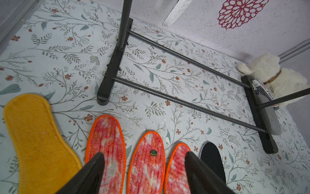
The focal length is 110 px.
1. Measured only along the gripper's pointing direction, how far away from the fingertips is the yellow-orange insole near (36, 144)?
Still 68mm.
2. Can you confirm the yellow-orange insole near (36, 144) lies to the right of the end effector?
no
